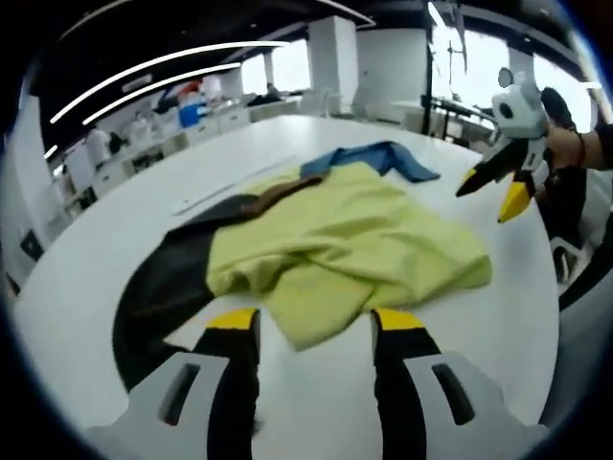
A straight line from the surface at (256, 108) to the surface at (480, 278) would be 266.9 cm long.
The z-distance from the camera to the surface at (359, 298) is 15.5 cm.
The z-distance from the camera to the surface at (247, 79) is 488.6 cm.
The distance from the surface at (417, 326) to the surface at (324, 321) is 8.1 cm.
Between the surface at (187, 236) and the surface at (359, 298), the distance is 22.6 cm.
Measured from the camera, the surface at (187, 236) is 23.6 cm away.
